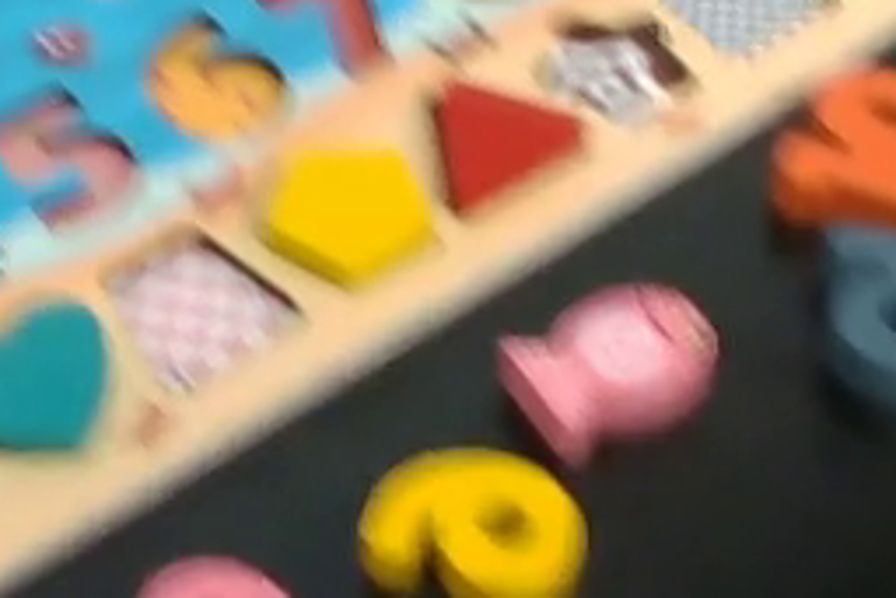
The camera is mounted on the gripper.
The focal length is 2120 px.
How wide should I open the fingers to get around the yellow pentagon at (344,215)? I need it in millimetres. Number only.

35

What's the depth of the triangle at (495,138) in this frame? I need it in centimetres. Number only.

45

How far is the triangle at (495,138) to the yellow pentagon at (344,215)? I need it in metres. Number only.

0.04

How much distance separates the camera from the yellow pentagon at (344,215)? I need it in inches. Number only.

17

